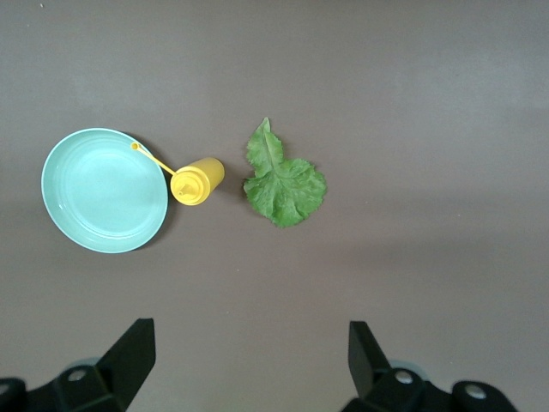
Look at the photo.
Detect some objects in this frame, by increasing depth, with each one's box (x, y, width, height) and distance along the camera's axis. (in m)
1. yellow squeeze bottle: [130, 142, 95, 63], 0.384 m
2. green lettuce leaf: [244, 118, 83, 109], 0.527 m
3. turquoise plate: [41, 129, 127, 124], 0.536 m

